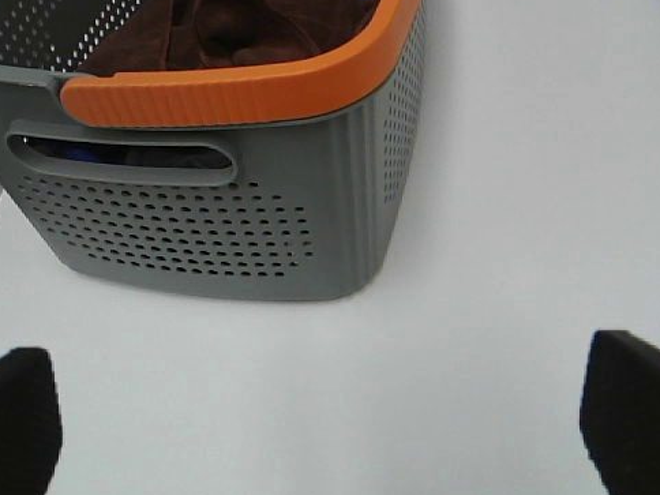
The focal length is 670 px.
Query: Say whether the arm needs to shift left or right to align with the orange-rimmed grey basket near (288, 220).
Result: It's left for the orange-rimmed grey basket near (288, 220).
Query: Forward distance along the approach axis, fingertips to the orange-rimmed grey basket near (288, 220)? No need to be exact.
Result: About 23 cm, forward only.
